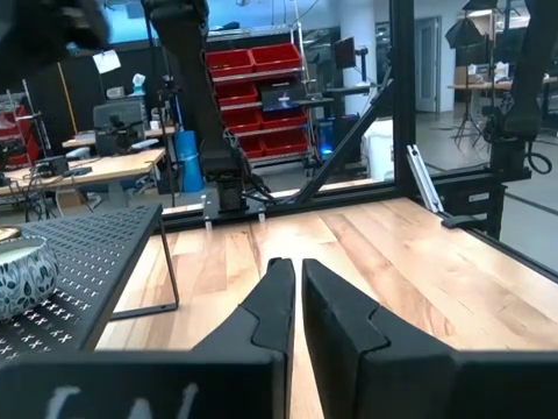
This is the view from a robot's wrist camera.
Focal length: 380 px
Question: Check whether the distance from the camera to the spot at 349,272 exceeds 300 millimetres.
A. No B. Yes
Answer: B.

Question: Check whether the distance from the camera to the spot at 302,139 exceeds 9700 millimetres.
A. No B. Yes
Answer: A.

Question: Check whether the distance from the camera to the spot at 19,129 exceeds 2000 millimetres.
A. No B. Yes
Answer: B.

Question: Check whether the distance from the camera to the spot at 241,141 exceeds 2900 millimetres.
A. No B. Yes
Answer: B.

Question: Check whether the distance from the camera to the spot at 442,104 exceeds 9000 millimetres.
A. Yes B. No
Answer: B.

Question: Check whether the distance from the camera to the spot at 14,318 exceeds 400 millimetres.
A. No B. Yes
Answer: A.

